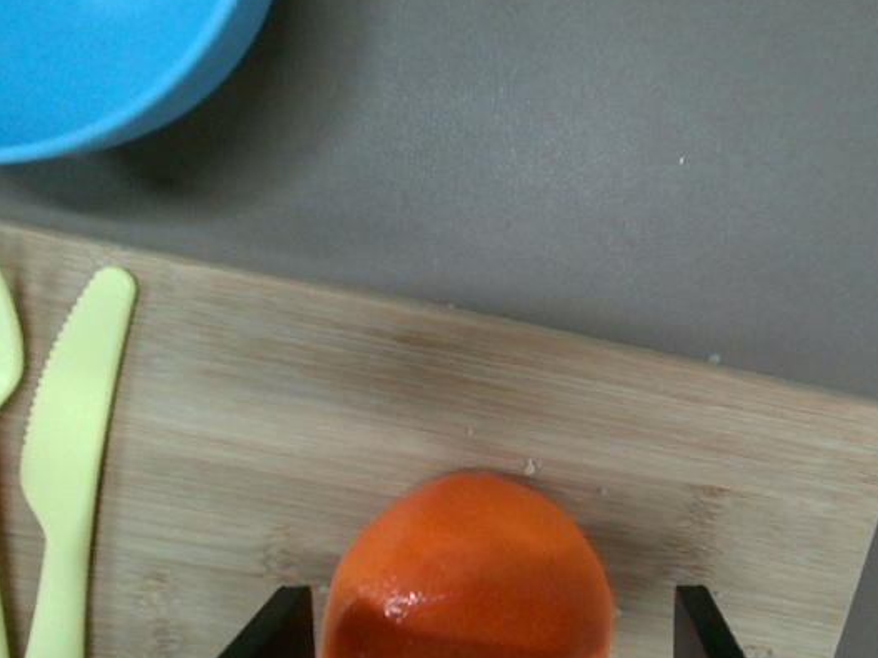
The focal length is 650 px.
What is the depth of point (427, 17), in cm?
18.4
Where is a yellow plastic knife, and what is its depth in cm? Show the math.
Pixel: (75, 388)
Endpoints: (22, 489), (96, 498)
Apparent span = sqrt((96 - 22)**2 + (498 - 489)**2) = 75 px
Actual span ~ 2.0 cm
Distance = focal length * actual span / apparent span = 650 * 2.0 / 75 = 17.3 cm
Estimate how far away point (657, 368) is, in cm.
19.1
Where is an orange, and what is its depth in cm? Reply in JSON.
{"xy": [468, 617], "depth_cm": 14.2}
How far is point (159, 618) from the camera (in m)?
0.20
